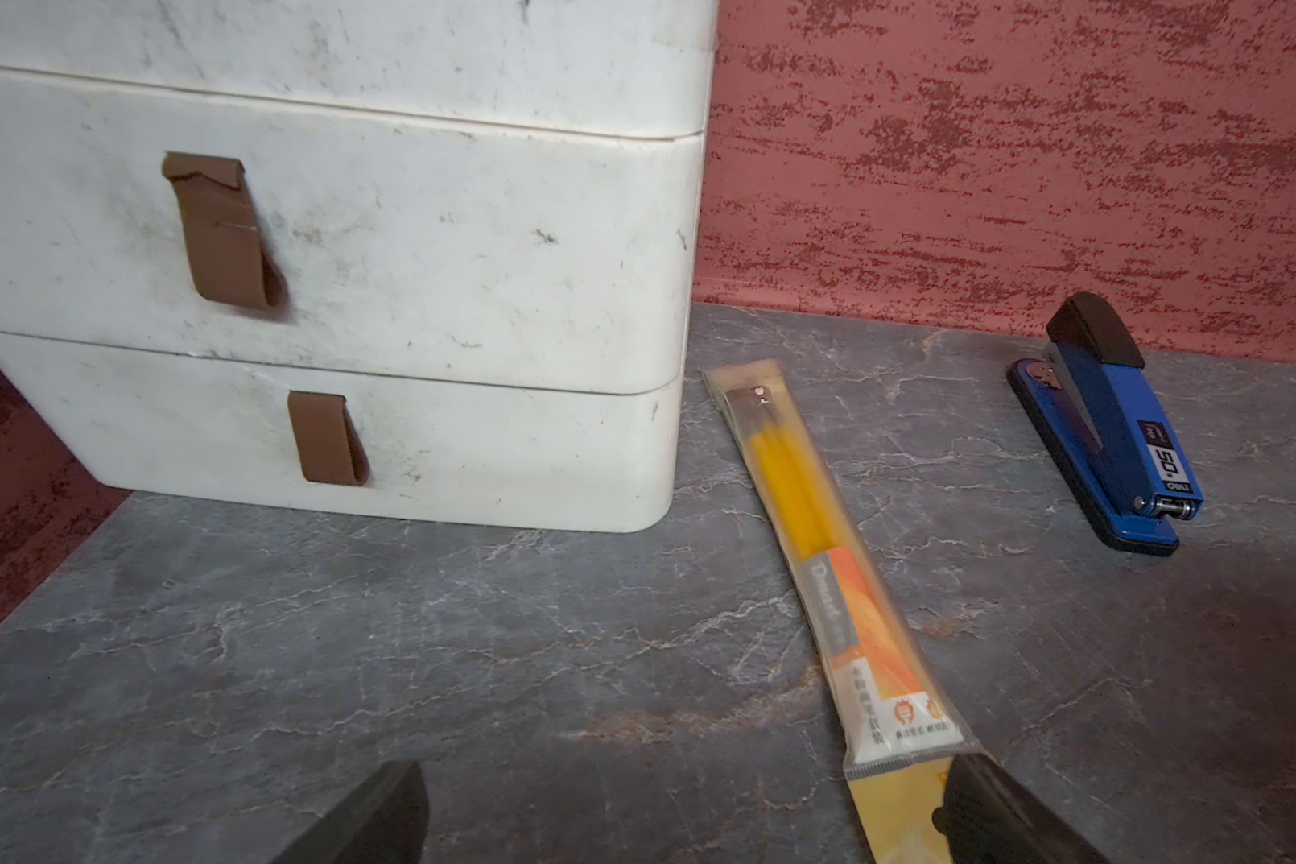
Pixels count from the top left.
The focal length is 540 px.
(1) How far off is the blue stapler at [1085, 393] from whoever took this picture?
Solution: around 30.6 cm
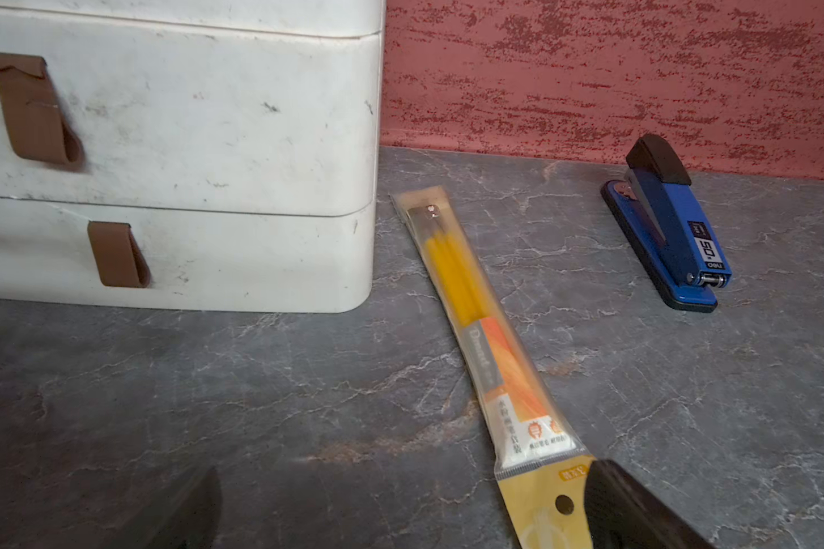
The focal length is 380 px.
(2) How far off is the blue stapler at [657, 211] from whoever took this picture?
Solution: around 30.8 cm
